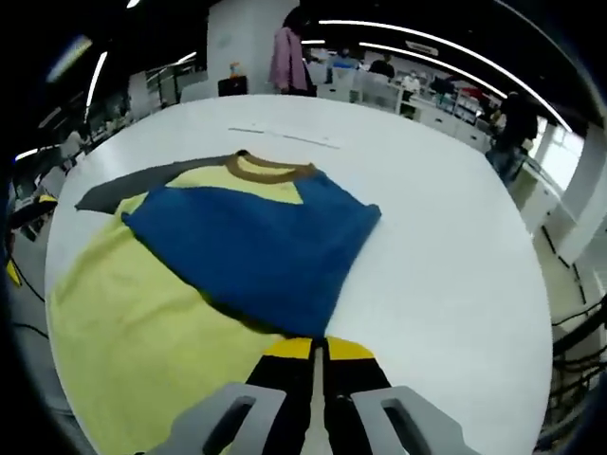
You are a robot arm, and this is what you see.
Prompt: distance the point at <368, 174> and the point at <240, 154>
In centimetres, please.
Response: Around 20.4 centimetres

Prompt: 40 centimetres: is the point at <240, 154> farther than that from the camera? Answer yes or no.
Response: No

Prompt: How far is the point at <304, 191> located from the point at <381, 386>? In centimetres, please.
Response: Around 20.6 centimetres

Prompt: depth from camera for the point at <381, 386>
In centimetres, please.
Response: Around 6.0 centimetres

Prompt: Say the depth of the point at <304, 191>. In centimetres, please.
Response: Around 22.7 centimetres

